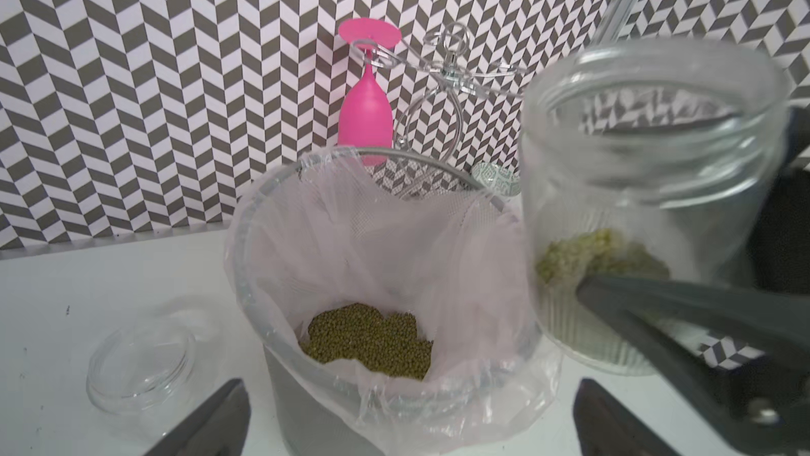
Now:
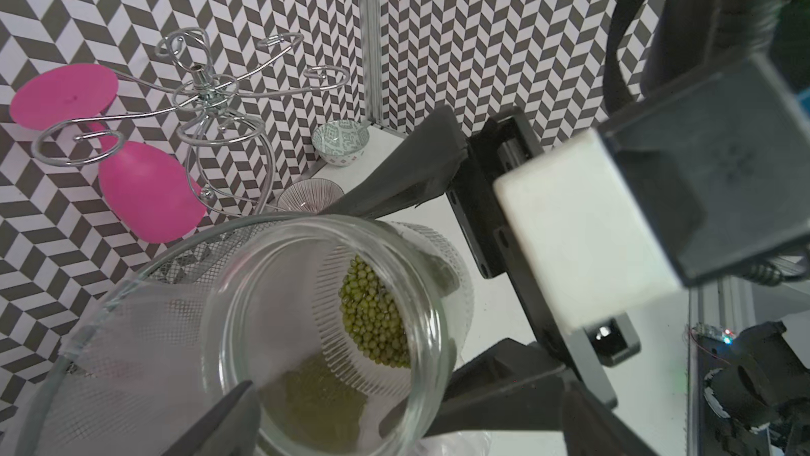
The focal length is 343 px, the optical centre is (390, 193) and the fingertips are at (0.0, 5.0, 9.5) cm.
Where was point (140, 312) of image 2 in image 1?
[341, 175]
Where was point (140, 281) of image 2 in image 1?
[353, 153]
